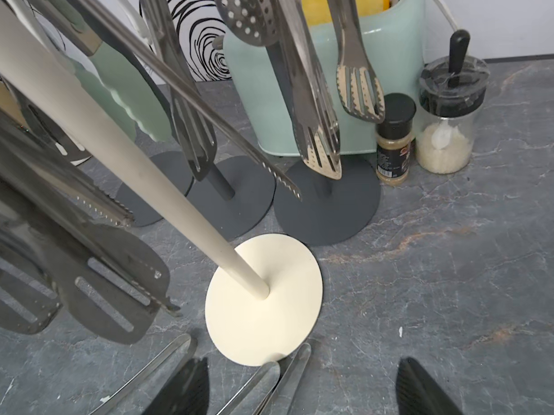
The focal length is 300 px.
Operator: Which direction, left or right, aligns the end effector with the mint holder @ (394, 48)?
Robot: right
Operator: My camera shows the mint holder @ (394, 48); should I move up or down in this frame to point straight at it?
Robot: up
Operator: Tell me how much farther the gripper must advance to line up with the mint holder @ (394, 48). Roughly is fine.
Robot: 0.26 m
